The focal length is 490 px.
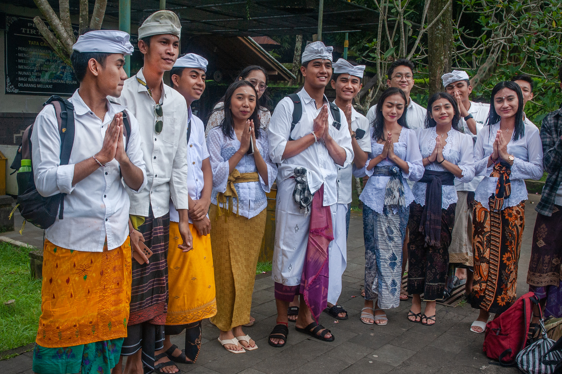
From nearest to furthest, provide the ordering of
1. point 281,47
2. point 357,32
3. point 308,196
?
point 308,196 → point 357,32 → point 281,47

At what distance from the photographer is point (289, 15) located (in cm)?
721

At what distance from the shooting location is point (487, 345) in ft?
11.8

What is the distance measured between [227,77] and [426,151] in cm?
706

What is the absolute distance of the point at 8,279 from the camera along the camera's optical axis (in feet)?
15.3

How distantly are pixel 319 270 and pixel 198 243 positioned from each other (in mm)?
1012

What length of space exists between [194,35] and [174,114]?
24.1ft

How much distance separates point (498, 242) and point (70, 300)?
125 inches

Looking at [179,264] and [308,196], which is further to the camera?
[308,196]

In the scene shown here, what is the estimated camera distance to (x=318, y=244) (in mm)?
3771

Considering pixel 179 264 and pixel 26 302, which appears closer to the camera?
pixel 179 264

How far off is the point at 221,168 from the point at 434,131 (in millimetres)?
2102

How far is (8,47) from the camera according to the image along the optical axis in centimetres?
780

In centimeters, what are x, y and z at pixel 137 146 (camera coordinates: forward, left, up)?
(266, 78, 22)

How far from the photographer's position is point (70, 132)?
2.36 meters

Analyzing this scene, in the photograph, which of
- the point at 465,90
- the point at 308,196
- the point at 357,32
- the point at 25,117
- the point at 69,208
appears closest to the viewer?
the point at 69,208

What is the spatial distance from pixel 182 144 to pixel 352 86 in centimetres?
186

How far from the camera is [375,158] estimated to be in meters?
4.21

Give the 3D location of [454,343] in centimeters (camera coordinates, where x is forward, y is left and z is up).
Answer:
(386, -136, -123)

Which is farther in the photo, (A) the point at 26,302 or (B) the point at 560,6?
(B) the point at 560,6

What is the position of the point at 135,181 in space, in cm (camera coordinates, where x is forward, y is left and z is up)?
(260, 77, 3)

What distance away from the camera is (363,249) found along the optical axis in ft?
21.7

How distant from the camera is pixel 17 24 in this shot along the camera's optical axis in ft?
25.8
